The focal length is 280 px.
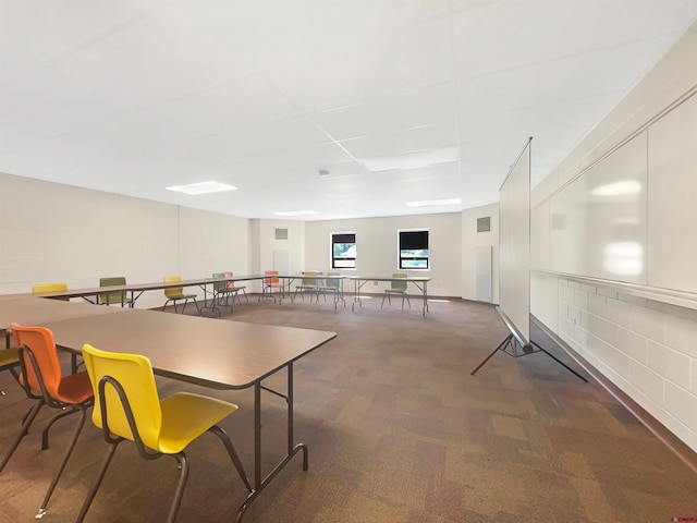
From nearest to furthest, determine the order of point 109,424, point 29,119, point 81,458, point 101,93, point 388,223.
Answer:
1. point 109,424
2. point 81,458
3. point 101,93
4. point 29,119
5. point 388,223

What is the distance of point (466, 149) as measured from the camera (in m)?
3.67

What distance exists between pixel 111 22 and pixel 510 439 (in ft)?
12.0

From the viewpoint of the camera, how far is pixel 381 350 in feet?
13.0

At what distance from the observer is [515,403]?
8.14 feet

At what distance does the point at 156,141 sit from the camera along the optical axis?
3.31 metres

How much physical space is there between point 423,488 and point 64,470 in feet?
6.95

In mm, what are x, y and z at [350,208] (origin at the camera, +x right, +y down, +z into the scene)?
(46, -1494, 8016)

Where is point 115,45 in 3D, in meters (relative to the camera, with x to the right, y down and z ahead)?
(-1.50, -1.39, 1.82)

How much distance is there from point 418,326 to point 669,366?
3.54 meters

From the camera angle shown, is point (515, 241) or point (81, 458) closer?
point (81, 458)

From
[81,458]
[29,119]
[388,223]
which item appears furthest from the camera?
[388,223]

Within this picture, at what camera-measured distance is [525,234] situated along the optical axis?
8.13ft

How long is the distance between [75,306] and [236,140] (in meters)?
2.43

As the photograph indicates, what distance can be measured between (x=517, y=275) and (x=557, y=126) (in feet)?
5.52

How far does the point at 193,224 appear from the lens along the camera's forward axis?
25.8 feet

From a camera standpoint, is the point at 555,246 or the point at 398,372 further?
the point at 555,246

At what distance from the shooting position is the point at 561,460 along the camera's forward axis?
179 cm

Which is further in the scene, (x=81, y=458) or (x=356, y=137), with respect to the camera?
(x=356, y=137)

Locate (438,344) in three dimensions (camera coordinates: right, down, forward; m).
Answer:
(1.34, 1.24, 4.21)

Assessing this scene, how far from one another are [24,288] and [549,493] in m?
7.45

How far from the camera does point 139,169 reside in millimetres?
4367

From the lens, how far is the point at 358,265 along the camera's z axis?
32.8 feet
